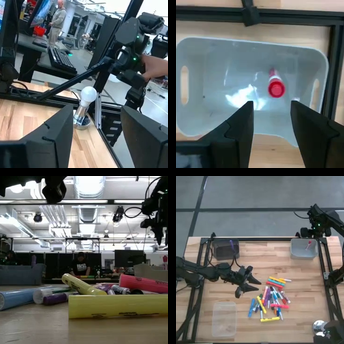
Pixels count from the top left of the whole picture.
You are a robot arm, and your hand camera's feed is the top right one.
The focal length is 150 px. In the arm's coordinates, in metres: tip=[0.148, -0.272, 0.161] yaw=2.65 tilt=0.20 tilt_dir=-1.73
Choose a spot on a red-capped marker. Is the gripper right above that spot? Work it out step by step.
Red-capped marker: pixel (275, 87)
Spot straight below the gripper: (274, 93)
Error right in the picture ≈ 0.001 m
Error up in the picture ≈ 0.006 m
Picture right, in the arm's axes = (cos(yaw), sin(yaw)) = (cos(2.65), sin(2.65)) = (-0.882, 0.472)
Picture up, in the arm's axes = (-sin(yaw), cos(yaw)) = (-0.472, -0.882)
Move = error right * picture right + error up * picture up = 0.001 * (-0.882, 0.472) + 0.006 * (-0.472, -0.882) = (-0.004, -0.005) m
Goal = tip + move = (0.148, -0.272) + (-0.004, -0.005) = (0.144, -0.277) m
Length of the move = sqrt((-0.004)^2 + (-0.005)^2) = 0.006 m
Lined up (within 0.02 m)? 0.006 < 0.02, so yes
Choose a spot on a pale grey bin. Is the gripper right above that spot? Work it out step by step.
Pale grey bin: pixel (196, 55)
Spot straight below the gripper: (274, 93)
Error right in the picture ≈ -0.123 m
Error up in the picture ≈ 0.040 m
Picture right, in the arm's axes = (cos(yaw), sin(yaw)) = (cos(2.65), sin(2.65)) = (-0.882, 0.472)
Picture up, in the arm's axes = (-sin(yaw), cos(yaw)) = (-0.472, -0.882)
Move = error right * picture right + error up * picture up = -0.123 * (-0.882, 0.472) + 0.040 * (-0.472, -0.882) = (0.090, -0.093) m
Goal = tip + move = (0.148, -0.272) + (0.090, -0.093) = (0.238, -0.365) m
Length of the move = sqrt(0.090^2 + (-0.093)^2) = 0.129 m
Lined up (within 0.02 m)? 0.129 >= 0.02, so no
